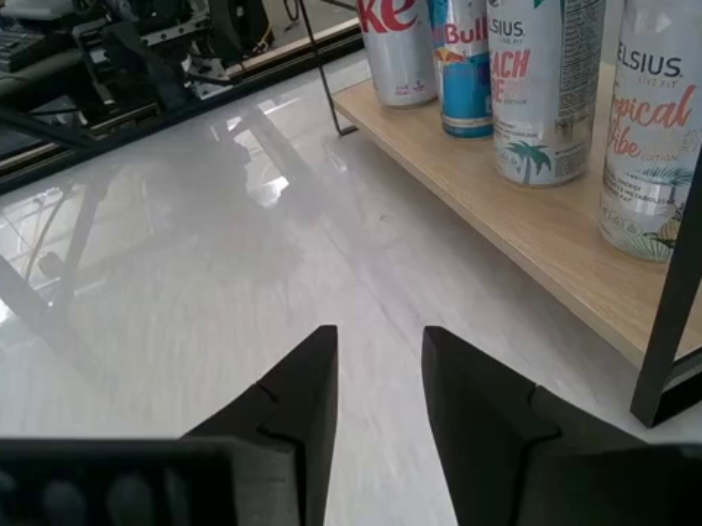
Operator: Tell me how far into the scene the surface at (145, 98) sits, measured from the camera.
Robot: 76.9cm.
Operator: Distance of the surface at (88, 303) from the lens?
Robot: 40.8cm.
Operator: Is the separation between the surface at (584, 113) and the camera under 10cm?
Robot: No.
